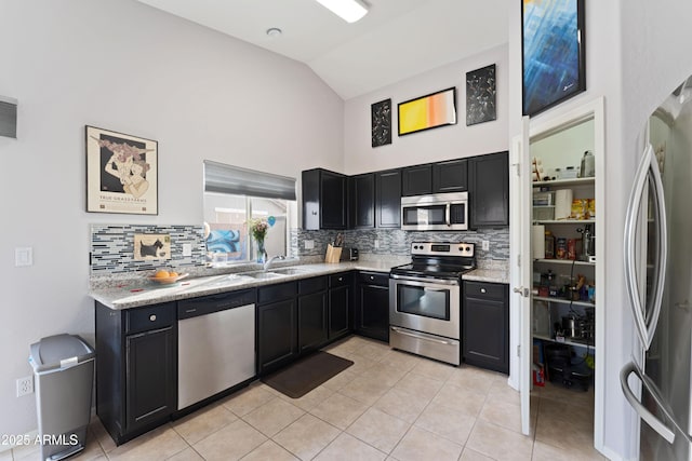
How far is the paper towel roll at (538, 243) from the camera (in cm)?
273.8
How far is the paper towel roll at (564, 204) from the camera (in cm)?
269.3
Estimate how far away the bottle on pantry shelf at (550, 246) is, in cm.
282.7
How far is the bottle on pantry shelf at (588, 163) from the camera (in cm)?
258.4
